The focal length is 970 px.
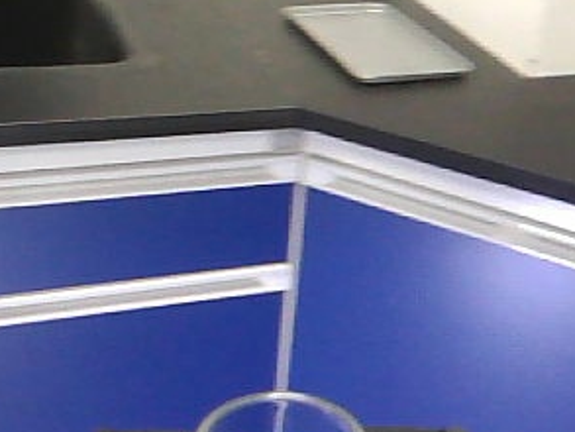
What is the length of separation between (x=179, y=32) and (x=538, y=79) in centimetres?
42.2

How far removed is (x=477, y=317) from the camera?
1.04 m

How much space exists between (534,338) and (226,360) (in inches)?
14.32

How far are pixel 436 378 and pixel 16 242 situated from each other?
486 millimetres

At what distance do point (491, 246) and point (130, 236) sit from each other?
1.237ft

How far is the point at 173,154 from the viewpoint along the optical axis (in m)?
0.99

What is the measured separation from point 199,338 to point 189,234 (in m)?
0.15

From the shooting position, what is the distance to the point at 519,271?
3.253 feet

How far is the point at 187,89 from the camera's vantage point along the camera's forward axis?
1.01m

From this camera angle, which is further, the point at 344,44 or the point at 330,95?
the point at 344,44

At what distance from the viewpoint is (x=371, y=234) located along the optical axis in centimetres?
105.2

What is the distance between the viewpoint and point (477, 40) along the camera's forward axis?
1.21m

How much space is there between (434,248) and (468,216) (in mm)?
56

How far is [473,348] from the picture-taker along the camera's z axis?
1060 mm

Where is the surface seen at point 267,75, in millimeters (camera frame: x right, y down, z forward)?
(-21, -153, 1062)

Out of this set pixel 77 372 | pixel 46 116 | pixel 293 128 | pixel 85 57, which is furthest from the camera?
pixel 85 57

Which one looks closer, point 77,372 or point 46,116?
point 46,116

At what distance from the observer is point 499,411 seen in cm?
108.1

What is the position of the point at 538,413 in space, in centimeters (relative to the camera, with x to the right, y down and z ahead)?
(27.4, 21.6, 105.9)

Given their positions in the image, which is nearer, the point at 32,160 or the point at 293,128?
the point at 32,160

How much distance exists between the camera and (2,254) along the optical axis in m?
0.98

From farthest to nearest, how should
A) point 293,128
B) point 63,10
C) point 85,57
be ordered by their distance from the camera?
point 63,10 → point 85,57 → point 293,128

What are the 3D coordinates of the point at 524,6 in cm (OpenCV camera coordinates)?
(26.8, -23.6, 110.9)
